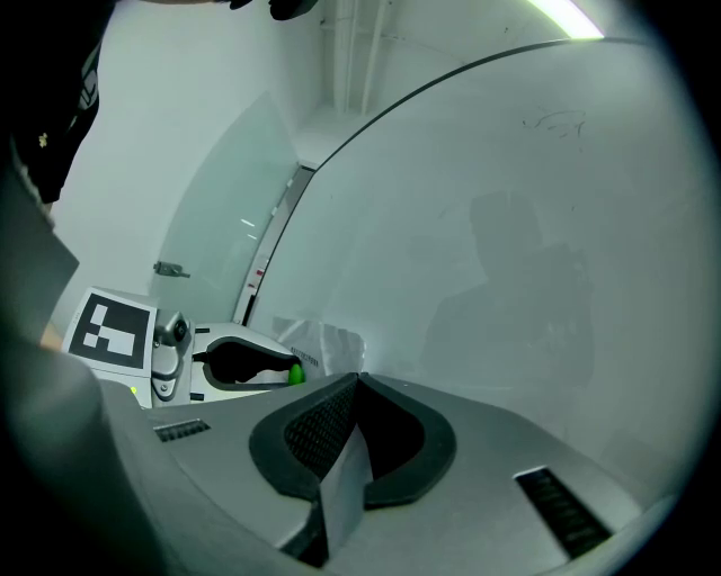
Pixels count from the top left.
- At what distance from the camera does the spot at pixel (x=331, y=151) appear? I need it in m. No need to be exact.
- Around 1.50 m
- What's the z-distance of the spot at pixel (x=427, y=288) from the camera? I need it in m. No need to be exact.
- Around 0.09 m
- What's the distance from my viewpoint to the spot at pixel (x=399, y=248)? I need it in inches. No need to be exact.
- Around 5 in
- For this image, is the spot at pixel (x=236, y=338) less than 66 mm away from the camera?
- No
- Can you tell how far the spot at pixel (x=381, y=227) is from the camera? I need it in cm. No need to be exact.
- Around 15 cm
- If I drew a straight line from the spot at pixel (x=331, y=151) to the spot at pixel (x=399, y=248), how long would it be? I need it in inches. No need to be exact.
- Around 78 in
